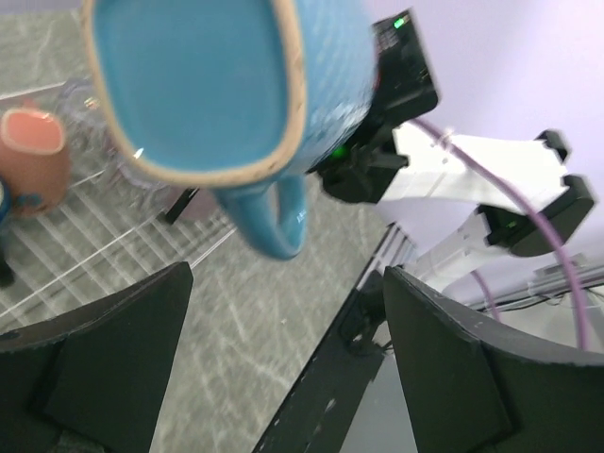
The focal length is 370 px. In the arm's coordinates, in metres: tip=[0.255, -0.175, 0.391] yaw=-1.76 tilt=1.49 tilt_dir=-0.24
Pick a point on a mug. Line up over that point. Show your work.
Mug: at (34, 153)
Where the gripper would land: (96, 397)
Offset right in the picture ~ -0.136 m
Offset up in the picture ~ 0.174 m
Picture right, in the arm's axes = (cos(yaw), sin(yaw)) = (cos(-1.76), sin(-1.76)) = (-0.188, -0.982)
Picture up, in the arm's axes = (-sin(yaw), cos(yaw)) = (0.982, -0.188)
Move = offset right * picture right + offset up * picture up = -0.136 * (-0.188, -0.982) + 0.174 * (0.982, -0.188) = (0.196, 0.101) m
Goal = tip + move = (0.255, -0.175) + (0.196, 0.101) = (0.451, -0.074) m
Distance to move = sqrt(0.196**2 + 0.101**2) = 0.220 m
Lined up before the move (within 0.02 m)? 0.220 >= 0.02, so no
